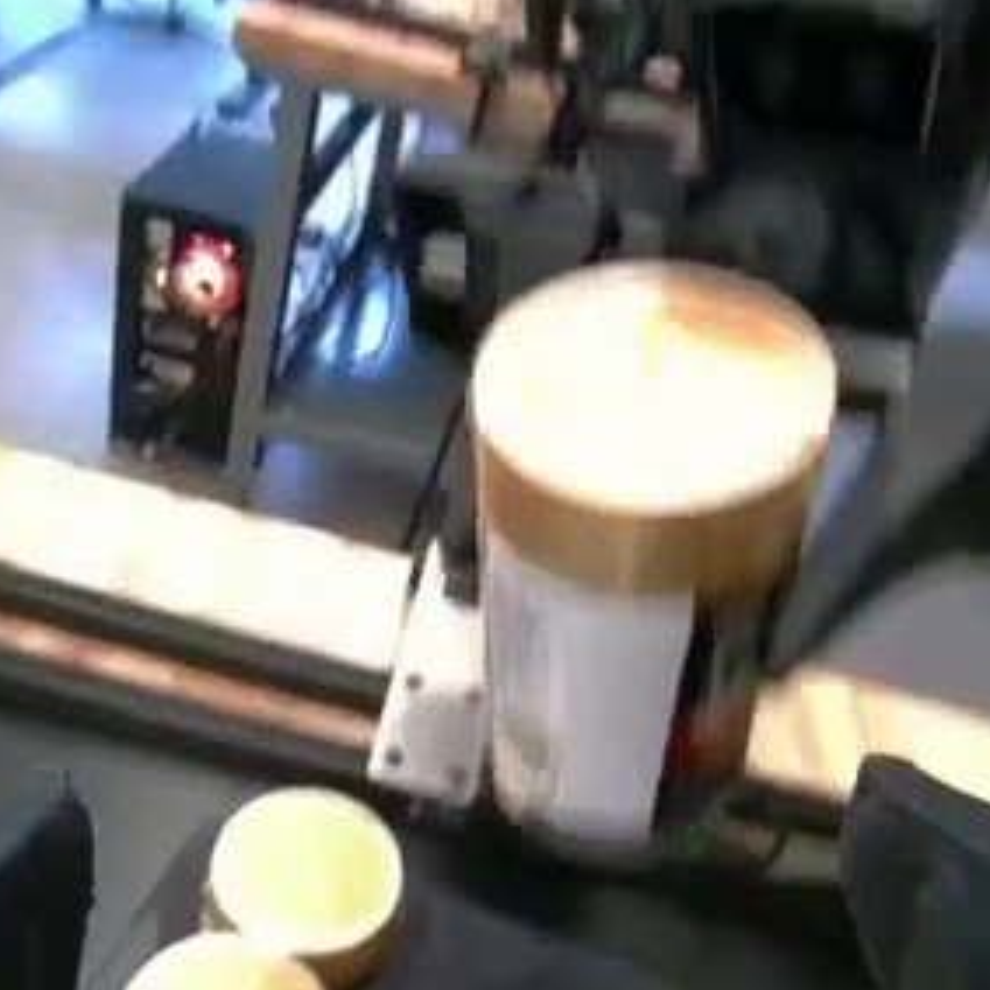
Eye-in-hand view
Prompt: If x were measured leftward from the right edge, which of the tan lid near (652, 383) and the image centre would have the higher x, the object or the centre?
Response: The centre

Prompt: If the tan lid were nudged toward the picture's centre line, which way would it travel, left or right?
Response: Left

